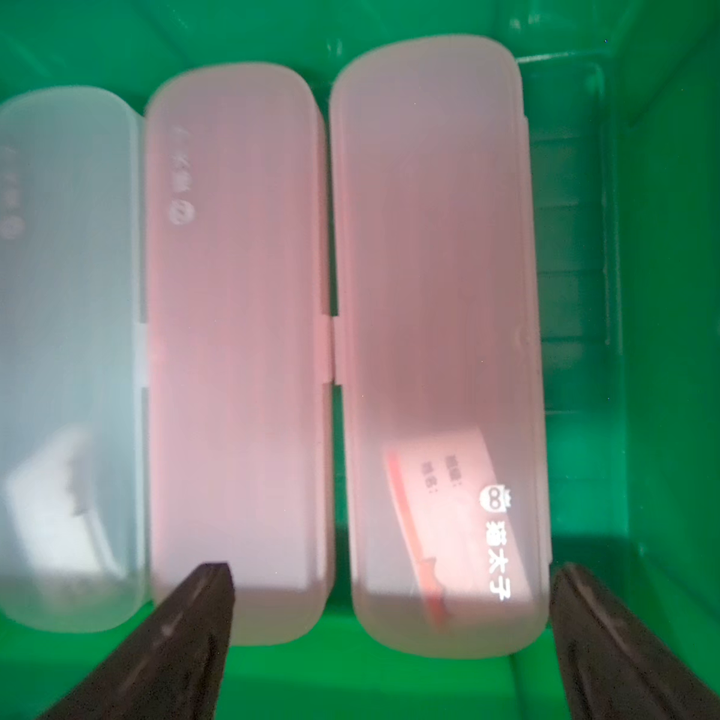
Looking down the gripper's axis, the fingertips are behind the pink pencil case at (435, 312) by 7.6 cm.
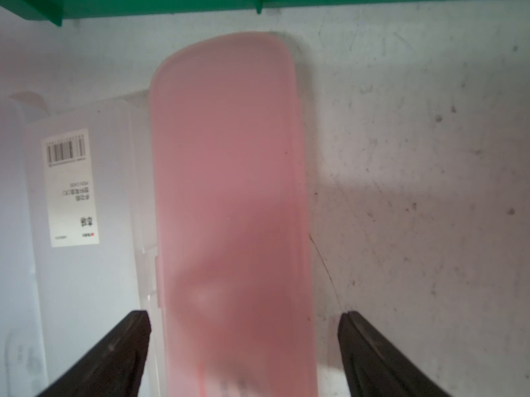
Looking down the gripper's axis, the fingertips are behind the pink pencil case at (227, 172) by 4.0 cm.
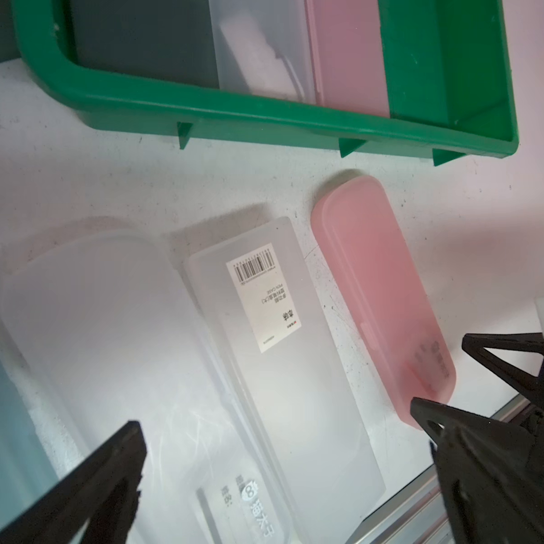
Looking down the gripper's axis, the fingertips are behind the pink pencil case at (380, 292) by 15.1 cm.
